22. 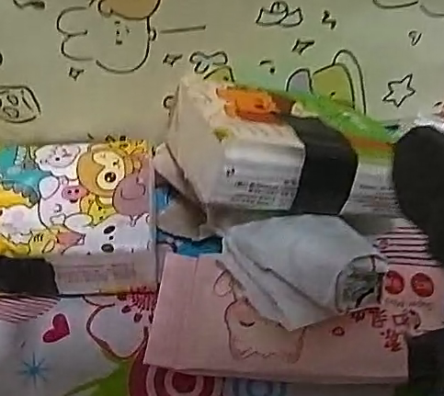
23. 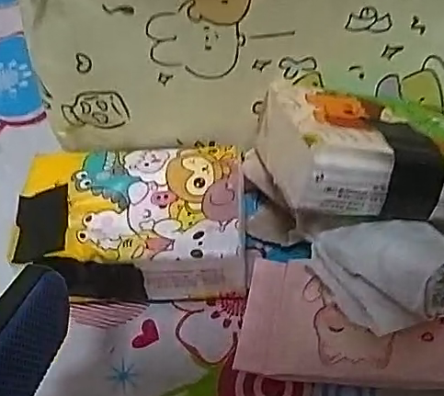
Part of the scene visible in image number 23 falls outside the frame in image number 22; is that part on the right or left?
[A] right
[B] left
B
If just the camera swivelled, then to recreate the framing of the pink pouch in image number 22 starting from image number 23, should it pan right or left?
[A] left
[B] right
B
